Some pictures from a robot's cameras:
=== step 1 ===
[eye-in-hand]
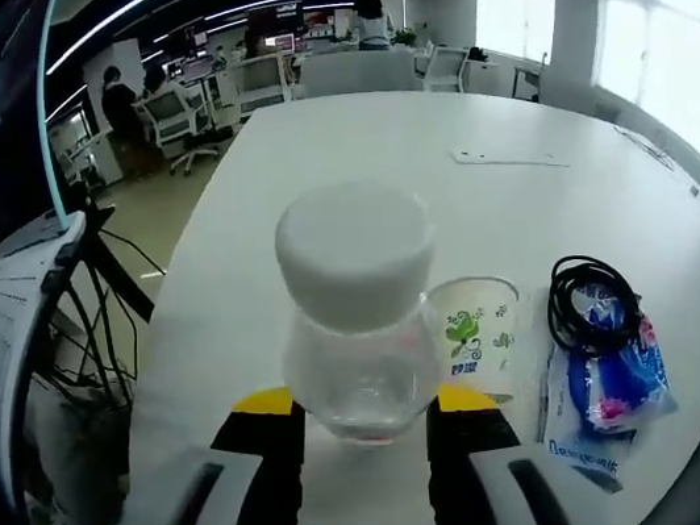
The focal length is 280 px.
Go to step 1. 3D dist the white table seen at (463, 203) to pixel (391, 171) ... 5in
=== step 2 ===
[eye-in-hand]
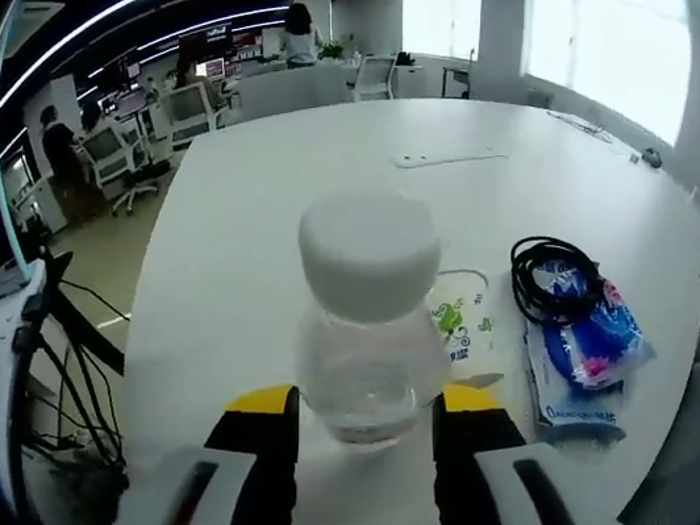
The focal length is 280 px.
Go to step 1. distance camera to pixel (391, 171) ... 16in
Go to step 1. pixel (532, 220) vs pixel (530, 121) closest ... pixel (532, 220)
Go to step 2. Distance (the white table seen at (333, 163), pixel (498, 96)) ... 62in
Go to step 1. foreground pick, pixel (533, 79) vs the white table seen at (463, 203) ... the white table seen at (463, 203)
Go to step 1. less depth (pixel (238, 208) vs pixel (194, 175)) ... pixel (238, 208)
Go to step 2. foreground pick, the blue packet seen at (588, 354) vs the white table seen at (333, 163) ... the blue packet
